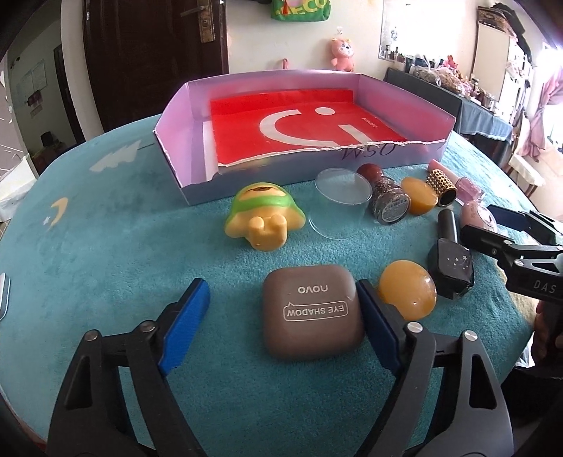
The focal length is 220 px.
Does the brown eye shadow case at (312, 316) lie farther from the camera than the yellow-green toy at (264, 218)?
No.
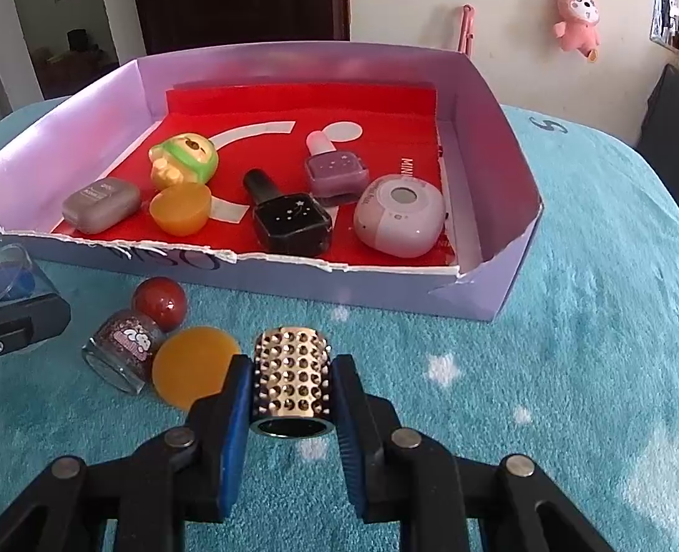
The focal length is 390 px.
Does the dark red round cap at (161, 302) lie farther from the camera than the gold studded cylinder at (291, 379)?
Yes.
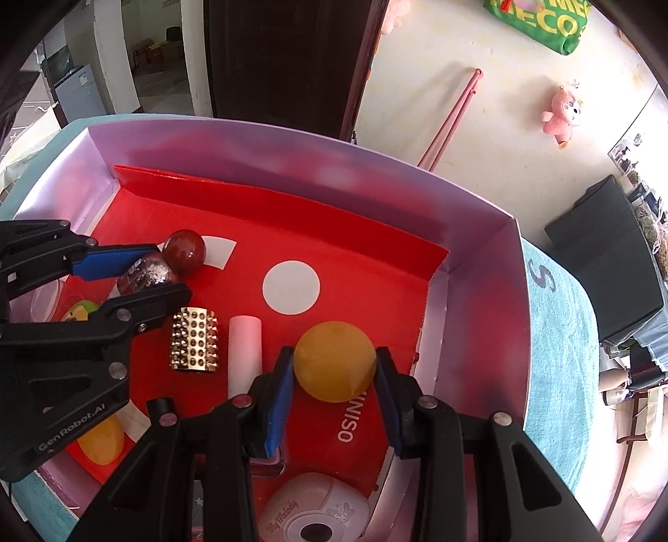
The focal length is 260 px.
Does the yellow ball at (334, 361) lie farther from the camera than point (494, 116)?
No.
